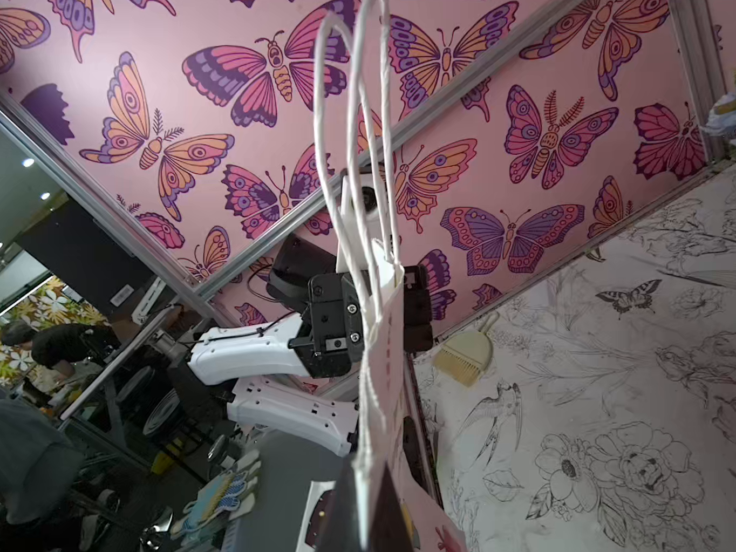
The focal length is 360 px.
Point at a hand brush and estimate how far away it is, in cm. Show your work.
Location: (462, 359)
Edge pixels: (451, 377), (490, 314)
Size in the image = √((490 - 451)² + (377 - 314)²) = 74 px
True size ≈ 14.8 cm
Distance from the camera = focal length · true size / size in the image = 360 · 14.8 / 74 = 72.0 cm
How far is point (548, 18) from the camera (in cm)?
59.1
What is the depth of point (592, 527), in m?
0.424
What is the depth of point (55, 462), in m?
2.119
